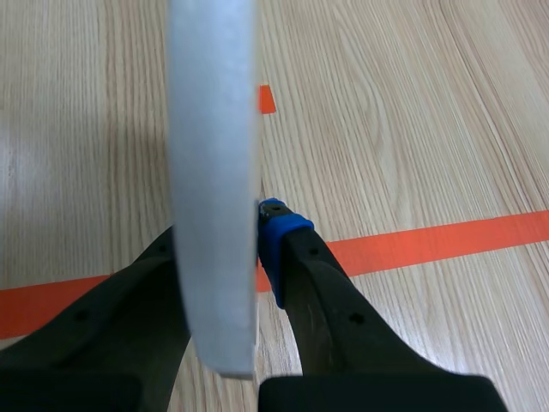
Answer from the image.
Comparing pixel (x=462, y=121) and pixel (x=80, y=319), the smaller distance from the camera belongs to pixel (x=80, y=319).
Pixel (x=524, y=127) appears at a camera distance of 263 millimeters.
Between pixel (x=114, y=305) and pixel (x=67, y=207), the one lying at greater depth is pixel (x=67, y=207).
Between pixel (x=87, y=91) and pixel (x=524, y=127), the distance is 311 millimeters.
Pixel (x=87, y=91) lies at roughly 184 millimeters from the camera.
